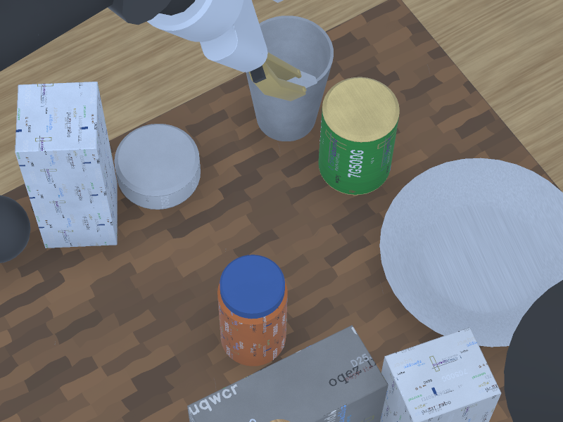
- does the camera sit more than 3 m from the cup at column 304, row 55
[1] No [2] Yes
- 1
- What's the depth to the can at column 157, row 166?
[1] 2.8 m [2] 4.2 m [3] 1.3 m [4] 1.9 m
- 3
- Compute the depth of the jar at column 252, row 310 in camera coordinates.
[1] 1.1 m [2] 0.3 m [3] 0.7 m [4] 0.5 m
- 1
